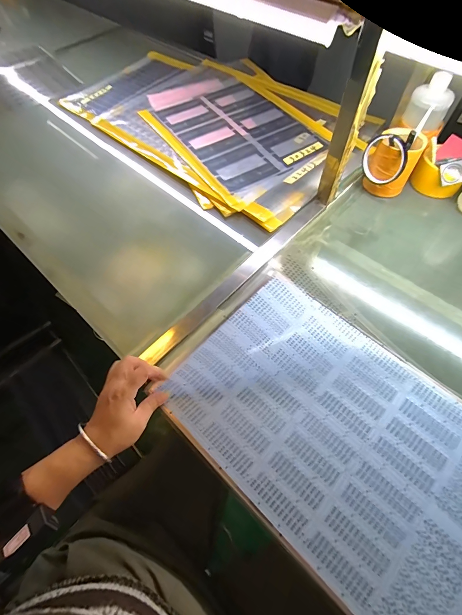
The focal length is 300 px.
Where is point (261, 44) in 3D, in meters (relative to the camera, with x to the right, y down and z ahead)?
(0.130, -1.124, 1.263)

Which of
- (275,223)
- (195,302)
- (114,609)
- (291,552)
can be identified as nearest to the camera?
(114,609)

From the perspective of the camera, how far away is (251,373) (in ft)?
1.45

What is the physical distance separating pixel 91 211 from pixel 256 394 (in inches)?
21.26

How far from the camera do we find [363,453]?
0.39 metres

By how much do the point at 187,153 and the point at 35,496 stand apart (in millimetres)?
684

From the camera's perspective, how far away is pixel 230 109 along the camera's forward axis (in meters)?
0.79

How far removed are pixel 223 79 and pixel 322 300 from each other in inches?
31.11

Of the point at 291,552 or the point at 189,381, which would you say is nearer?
the point at 291,552

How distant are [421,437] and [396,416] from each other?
37 mm

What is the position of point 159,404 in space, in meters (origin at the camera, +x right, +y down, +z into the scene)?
(-0.101, 0.137, 0.420)

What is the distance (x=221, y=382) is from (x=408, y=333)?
0.981ft

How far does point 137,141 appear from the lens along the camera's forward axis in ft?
2.40

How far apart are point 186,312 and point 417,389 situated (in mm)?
371

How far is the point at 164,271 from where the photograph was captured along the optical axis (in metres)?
0.59

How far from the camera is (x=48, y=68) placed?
3.230ft

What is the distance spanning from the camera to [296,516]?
1.188 ft

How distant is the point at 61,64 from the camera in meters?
0.96

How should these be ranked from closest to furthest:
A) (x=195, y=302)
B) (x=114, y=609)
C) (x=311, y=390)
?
1. (x=114, y=609)
2. (x=311, y=390)
3. (x=195, y=302)

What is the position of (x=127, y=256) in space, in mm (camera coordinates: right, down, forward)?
(-218, -108, 625)

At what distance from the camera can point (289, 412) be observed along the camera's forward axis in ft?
1.38

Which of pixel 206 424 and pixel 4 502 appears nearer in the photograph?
pixel 4 502

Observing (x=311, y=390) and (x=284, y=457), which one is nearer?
(x=284, y=457)
